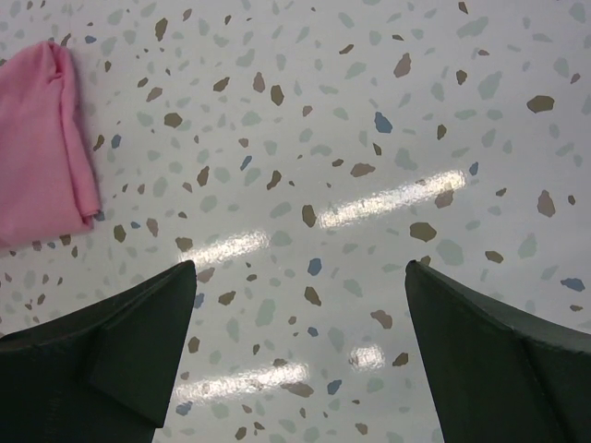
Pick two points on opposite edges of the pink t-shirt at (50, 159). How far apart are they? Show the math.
Real size ≈ 22.1 cm
Endpoints: (50, 41), (50, 238)
Apparent size = 238 − 41 = 197 px
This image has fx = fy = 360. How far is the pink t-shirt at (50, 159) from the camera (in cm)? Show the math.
Depth = focal length × real size / apparent size = 360 × 22.1 / 197 = 40.4 cm
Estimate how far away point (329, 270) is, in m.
0.318
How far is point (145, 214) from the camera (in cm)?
36.9
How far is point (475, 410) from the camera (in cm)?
9.0
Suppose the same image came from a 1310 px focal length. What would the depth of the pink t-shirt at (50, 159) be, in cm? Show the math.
Depth = focal length × real size / apparent size = 1310 × 22.1 / 197 = 147.0 cm
